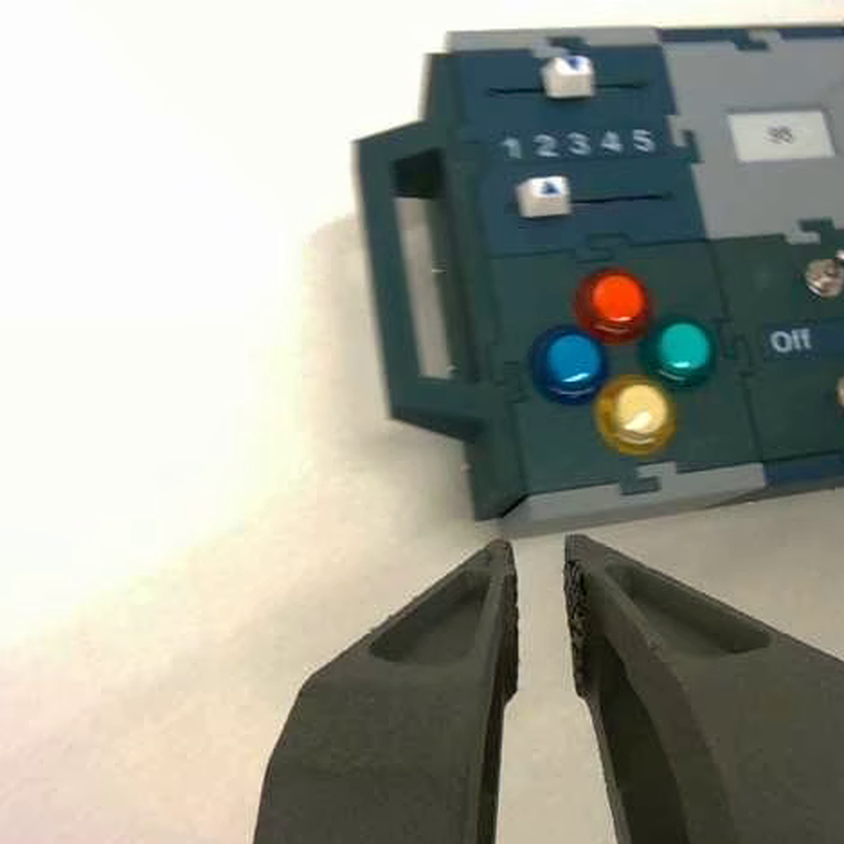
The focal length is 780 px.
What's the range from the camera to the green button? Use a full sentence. In this image, the depth of the green button is roughly 12.4in.
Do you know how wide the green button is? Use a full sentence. For the green button, the width is 1.0in.
